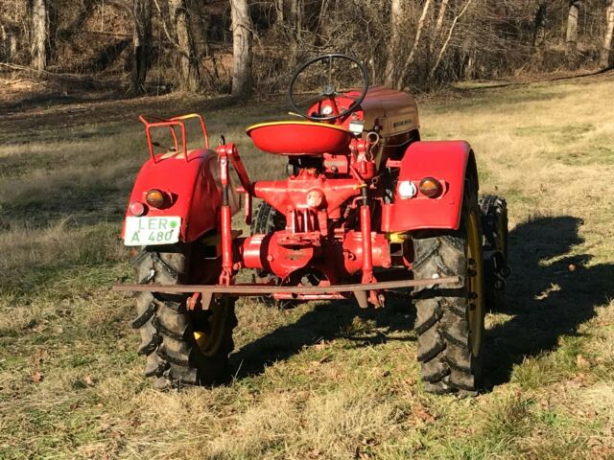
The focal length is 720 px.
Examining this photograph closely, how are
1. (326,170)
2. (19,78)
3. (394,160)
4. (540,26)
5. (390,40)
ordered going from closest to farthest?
(326,170) < (394,160) < (390,40) < (19,78) < (540,26)

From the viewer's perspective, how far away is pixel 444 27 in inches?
998

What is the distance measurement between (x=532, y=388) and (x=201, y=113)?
66.5 feet

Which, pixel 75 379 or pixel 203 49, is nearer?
pixel 75 379

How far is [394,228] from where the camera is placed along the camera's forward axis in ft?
12.4

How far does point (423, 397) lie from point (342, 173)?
4.66 feet

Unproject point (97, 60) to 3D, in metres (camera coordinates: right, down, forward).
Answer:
(-10.13, -8.18, 34.72)

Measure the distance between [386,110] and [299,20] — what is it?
22933 mm

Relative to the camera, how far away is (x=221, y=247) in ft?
14.2

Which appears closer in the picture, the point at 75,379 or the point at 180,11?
the point at 75,379

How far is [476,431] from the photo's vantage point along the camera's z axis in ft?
11.9

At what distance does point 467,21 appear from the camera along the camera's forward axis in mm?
25188

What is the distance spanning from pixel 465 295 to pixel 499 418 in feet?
2.15

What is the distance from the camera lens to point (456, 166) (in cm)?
396

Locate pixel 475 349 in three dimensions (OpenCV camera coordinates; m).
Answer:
(0.94, 0.67, 4.02)

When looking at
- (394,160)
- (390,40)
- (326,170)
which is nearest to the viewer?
(326,170)

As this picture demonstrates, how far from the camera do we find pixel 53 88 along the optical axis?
30.0 meters

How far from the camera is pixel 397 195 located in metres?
3.89

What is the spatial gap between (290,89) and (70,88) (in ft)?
92.1

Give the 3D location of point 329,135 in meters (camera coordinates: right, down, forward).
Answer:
(0.12, -0.50, 3.79)

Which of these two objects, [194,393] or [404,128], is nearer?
[194,393]

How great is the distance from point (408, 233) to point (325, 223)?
503 millimetres

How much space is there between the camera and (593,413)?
12.3 ft
